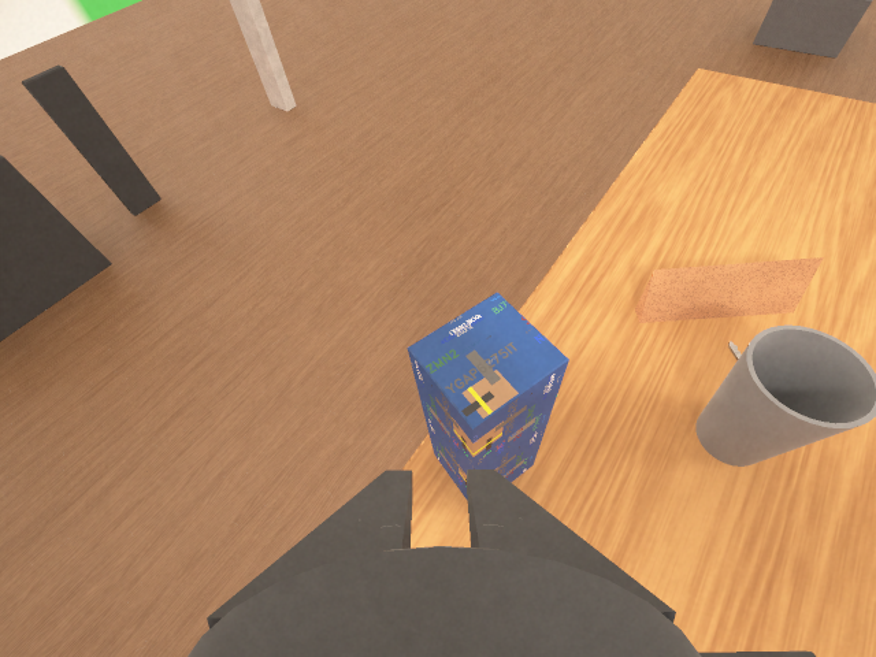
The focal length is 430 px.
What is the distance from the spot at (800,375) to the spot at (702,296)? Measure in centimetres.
10.9 cm
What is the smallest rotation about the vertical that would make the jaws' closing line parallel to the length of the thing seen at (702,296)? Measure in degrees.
1 deg
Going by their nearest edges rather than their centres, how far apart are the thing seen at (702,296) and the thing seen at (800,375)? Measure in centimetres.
8.6 cm
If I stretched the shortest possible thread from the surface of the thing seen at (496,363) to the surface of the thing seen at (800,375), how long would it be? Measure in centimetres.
11.9 cm
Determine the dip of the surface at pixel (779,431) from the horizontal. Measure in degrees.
84 deg
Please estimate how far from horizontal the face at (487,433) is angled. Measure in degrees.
90 deg
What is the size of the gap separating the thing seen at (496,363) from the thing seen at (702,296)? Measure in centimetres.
16.6 cm
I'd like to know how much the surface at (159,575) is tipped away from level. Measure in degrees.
0 deg
